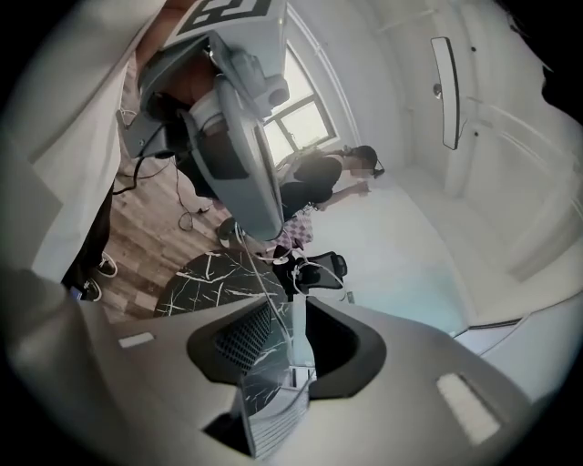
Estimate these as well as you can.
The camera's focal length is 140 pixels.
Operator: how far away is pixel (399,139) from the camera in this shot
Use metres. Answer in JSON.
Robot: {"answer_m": 2.09}
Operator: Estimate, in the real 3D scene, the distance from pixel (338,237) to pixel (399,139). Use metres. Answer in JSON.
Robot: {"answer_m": 2.46}
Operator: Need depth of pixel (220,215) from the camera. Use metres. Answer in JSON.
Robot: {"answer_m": 1.61}
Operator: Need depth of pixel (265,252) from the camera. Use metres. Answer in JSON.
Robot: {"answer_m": 2.18}
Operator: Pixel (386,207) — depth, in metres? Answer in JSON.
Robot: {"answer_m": 2.13}
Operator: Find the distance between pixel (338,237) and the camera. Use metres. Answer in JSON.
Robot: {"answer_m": 2.31}
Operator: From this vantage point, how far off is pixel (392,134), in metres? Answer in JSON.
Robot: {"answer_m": 2.05}
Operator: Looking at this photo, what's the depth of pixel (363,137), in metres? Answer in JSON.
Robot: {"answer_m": 2.24}
